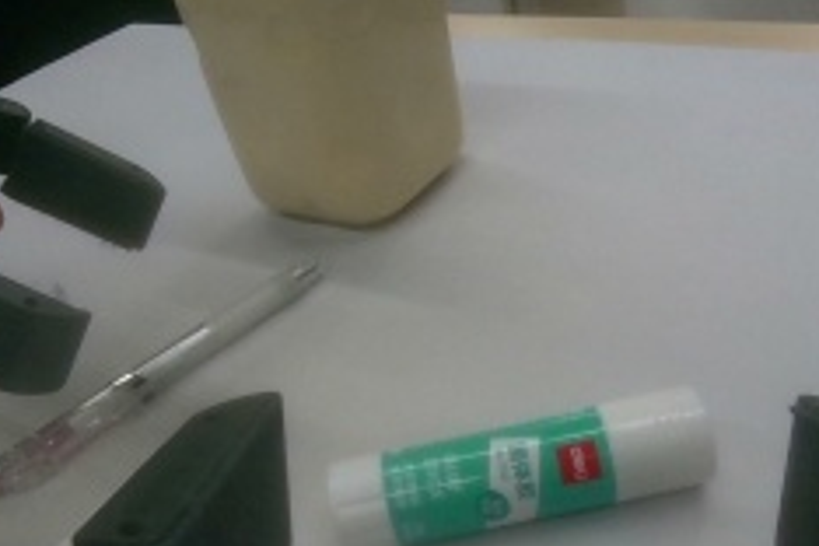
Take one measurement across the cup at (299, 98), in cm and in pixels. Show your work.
Real size ≈ 10.0 cm
Opposite edges: (215, 98), (456, 98)
Size in the image = 456 − 215 = 241 px
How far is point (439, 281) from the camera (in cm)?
29.2
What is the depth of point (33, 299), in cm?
15.7
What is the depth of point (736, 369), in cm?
23.2
